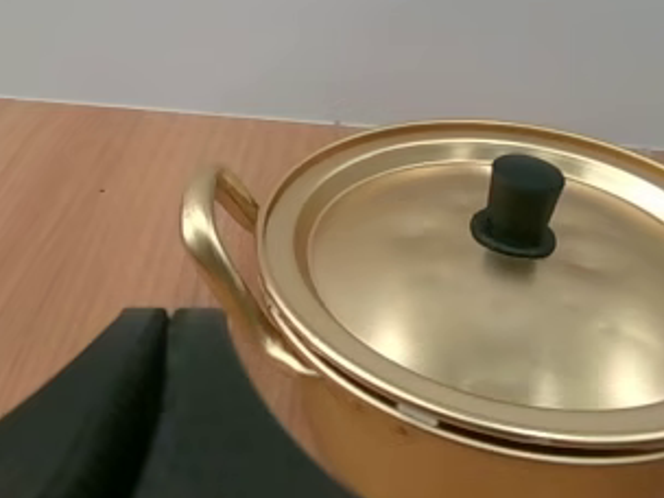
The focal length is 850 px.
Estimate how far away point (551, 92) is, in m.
0.48
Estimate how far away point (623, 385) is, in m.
0.22
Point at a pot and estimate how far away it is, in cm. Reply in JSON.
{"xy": [523, 319], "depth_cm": 23.8}
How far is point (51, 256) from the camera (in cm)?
37.7
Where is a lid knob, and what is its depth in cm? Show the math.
Pixel: (514, 226)
Opposite edges: (511, 253), (524, 156)
Apparent size = √((524 − 511)² + (253 − 156)²) = 98 px
Physical size ≈ 3.0 cm
Depth = focal length × physical size / apparent size = 850 × 3.0 / 98 = 26.0 cm
